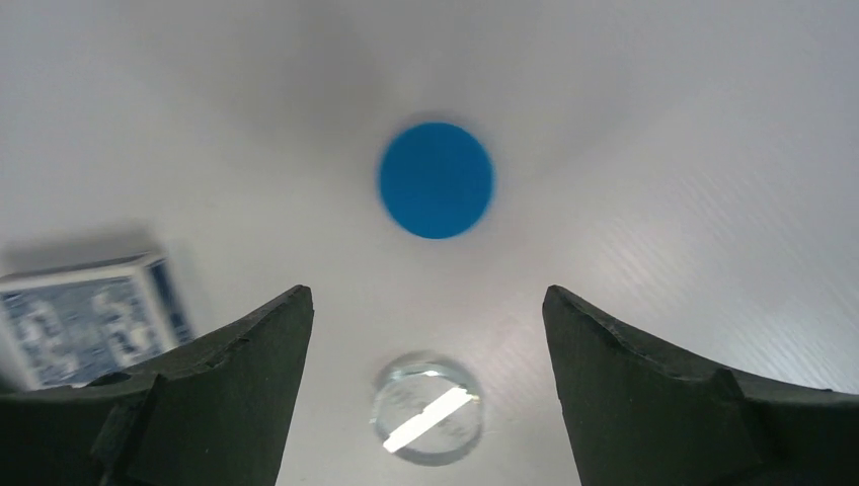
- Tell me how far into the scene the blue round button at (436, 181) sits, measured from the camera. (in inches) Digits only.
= 7.5
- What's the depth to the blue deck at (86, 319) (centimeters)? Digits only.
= 21.2
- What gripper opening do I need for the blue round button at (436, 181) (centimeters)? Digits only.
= 5.0
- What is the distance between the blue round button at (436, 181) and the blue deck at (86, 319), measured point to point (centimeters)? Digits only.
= 18.4
